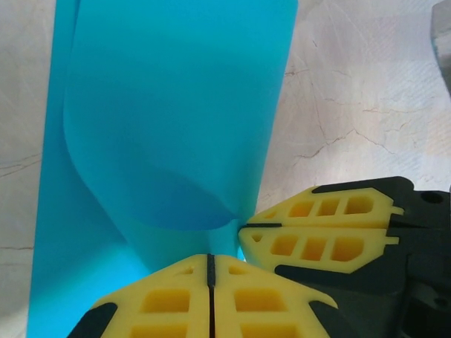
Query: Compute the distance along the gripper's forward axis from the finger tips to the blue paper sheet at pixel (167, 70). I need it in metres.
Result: approx. 0.036 m
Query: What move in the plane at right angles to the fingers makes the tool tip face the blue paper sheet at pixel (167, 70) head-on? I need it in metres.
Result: left: 0.015 m / up: 0.056 m
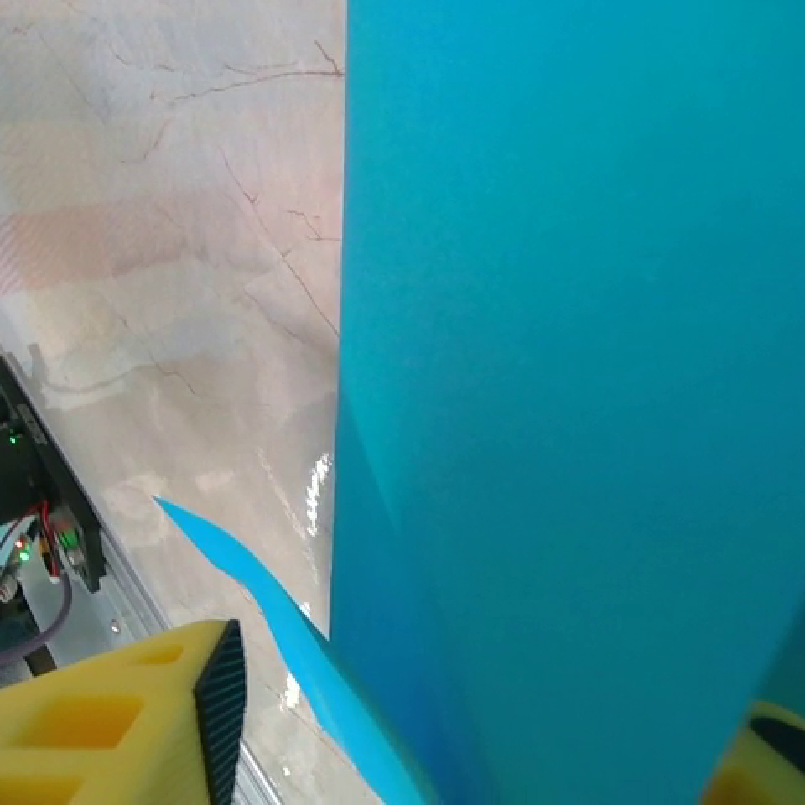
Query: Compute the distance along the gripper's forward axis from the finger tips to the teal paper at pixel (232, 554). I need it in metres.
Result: approx. 0.105 m
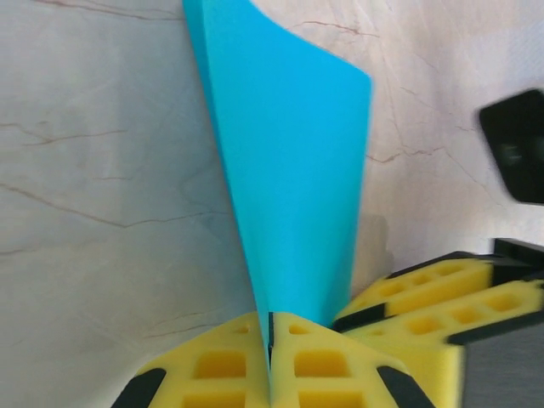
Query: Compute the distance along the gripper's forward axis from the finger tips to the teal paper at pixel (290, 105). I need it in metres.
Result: approx. 0.044 m
